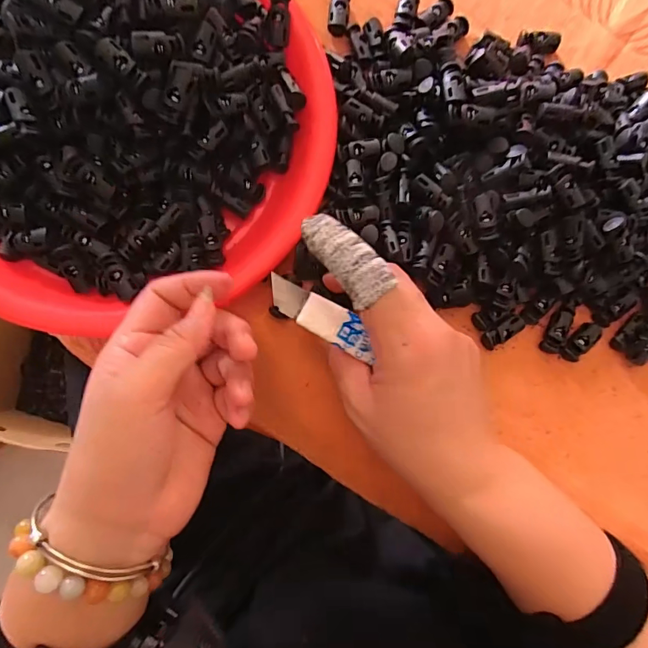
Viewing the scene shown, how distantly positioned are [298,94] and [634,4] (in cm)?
26.4

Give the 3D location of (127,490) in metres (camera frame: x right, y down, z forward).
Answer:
(-0.081, 0.069, 0.172)

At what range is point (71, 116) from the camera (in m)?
0.233

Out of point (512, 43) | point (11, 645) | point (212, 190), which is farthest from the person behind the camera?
point (512, 43)

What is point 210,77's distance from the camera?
0.803 ft

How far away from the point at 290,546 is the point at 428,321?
21.8 cm

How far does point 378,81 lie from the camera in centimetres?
28.5

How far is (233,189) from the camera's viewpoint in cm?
26.7

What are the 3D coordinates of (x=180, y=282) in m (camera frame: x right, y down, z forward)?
(-0.072, -0.020, 0.218)

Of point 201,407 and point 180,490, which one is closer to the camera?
point 180,490

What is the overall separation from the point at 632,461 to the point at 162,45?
1.226 ft

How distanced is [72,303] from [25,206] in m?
0.057

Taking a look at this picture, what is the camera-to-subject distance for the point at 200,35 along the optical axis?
250mm

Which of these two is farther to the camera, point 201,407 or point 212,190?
point 212,190

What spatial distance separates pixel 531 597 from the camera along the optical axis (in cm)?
20.9

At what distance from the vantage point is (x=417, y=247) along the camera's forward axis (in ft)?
0.896

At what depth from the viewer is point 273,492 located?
334 millimetres

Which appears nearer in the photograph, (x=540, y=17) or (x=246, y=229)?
(x=246, y=229)

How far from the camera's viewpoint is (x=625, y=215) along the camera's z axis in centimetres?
27.7

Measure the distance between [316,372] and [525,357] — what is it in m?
0.139

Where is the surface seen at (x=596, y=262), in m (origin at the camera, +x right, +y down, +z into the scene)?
(0.171, -0.037, 0.281)

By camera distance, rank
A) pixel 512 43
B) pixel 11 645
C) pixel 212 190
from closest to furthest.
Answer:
pixel 11 645, pixel 212 190, pixel 512 43

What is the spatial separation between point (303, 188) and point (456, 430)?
0.168 m
